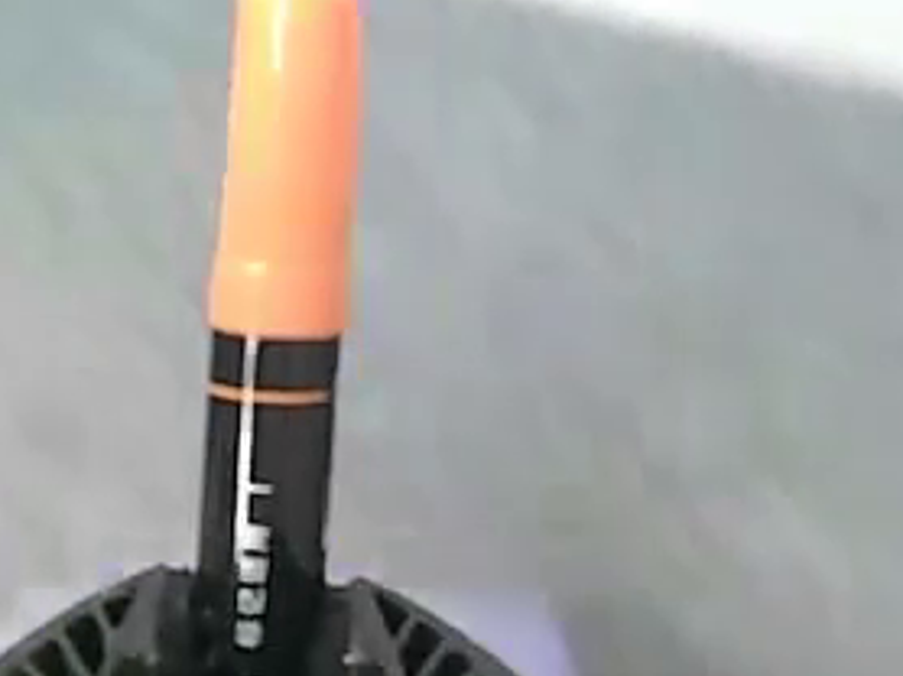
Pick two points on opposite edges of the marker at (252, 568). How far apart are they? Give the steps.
Actual size ≈ 1.1 cm
Opposite edges: (200, 565), (323, 573)
Apparent size = √((323 - 200)² + (573 - 565)²) = 123 px
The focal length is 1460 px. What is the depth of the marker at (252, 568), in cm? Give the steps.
Depth = focal length · actual size / apparent size = 1460 · 1.1 / 123 = 13.1 cm
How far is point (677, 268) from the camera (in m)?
0.47
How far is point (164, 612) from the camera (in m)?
0.13
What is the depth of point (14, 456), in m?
0.47
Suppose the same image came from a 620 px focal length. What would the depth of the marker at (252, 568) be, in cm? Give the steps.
Depth = focal length · actual size / apparent size = 620 · 1.1 / 123 = 5.5 cm
